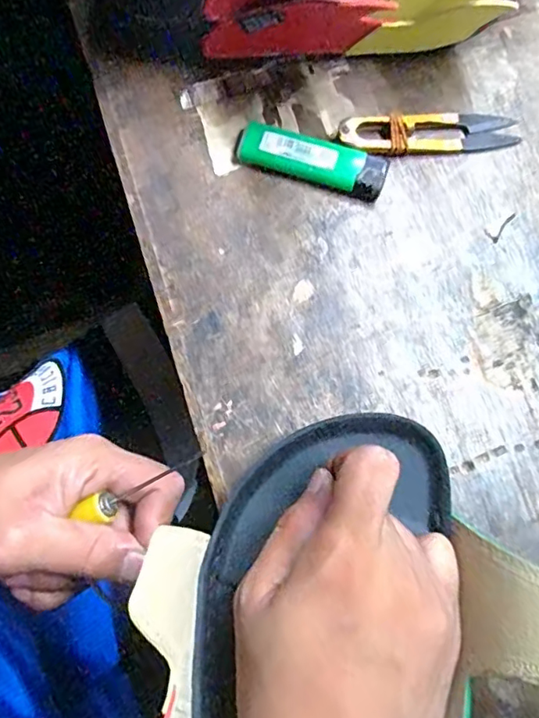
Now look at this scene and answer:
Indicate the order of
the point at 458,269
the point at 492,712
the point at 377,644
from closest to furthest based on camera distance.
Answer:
the point at 377,644 → the point at 492,712 → the point at 458,269

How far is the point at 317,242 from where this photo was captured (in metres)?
0.296

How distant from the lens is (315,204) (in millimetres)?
301

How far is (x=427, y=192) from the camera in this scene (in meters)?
0.303

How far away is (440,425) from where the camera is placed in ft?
0.903

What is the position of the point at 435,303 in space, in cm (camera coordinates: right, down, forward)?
(8.8, -2.9, 28.9)

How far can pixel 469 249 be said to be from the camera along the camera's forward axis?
29.5 cm

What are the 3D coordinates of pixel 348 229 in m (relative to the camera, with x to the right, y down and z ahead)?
(0.043, -0.071, 0.298)

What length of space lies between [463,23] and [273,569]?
292 millimetres

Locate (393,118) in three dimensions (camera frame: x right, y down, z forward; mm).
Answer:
(69, -134, 305)

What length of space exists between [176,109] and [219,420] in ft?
0.592

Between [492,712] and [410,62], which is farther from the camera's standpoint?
[410,62]

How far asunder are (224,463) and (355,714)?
4.74 inches

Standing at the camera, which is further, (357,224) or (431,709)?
(357,224)

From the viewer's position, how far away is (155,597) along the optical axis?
207 millimetres

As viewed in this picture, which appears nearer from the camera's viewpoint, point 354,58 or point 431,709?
point 431,709

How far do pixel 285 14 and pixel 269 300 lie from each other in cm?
14.2

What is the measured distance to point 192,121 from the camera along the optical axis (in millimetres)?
313

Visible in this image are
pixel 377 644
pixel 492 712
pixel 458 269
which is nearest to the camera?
pixel 377 644

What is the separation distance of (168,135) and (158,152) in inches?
0.48

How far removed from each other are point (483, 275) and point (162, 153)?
189 millimetres

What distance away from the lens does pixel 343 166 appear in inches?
11.61

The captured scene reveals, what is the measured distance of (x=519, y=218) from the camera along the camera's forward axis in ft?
0.979
